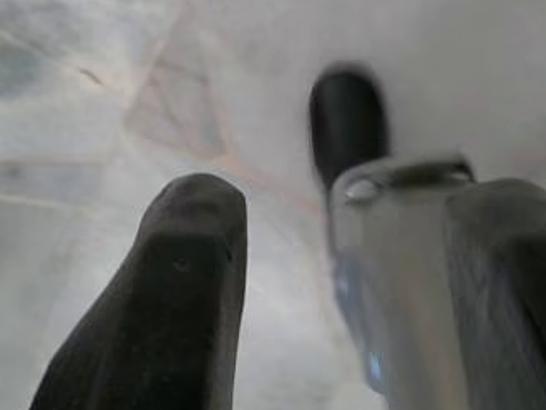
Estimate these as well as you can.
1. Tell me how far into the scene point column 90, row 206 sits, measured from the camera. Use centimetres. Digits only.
64.7
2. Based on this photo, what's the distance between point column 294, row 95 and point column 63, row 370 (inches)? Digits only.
22.7
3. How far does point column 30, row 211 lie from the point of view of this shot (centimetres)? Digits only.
65.1
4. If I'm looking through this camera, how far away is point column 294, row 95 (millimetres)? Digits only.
626
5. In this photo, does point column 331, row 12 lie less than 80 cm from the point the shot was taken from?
yes
